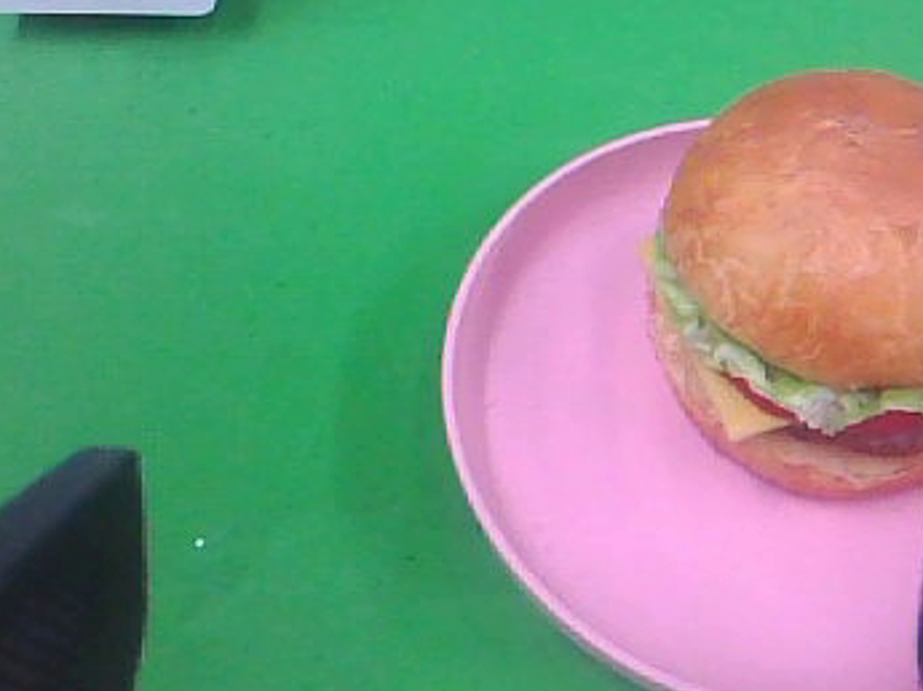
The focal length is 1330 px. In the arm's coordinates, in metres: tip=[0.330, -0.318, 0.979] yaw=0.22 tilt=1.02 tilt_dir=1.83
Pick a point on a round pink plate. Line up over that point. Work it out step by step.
Round pink plate: pixel (603, 494)
Spot straight below the gripper: below the picture
Offset right in the picture ≈ 0.007 m
Offset up in the picture ≈ 0.118 m
Picture right, in the arm's axes = (cos(yaw), sin(yaw)) = (cos(0.22), sin(0.22)) = (0.976, 0.218)
Picture up, in the arm's axes = (-sin(yaw), cos(yaw)) = (-0.218, 0.976)
Move = offset right × picture right + offset up × picture up = 0.007 × (0.976, 0.218) + 0.118 × (-0.218, 0.976) = (-0.019, 0.117) m
New position = tip + move = (0.330, -0.318) + (-0.019, 0.117) = (0.311, -0.201) m
Length of the move = √((-0.019)² + 0.117²) = 0.119 m
Lined up to begin with (within 0.02 m)? 0.119 ≥ 0.02, so no
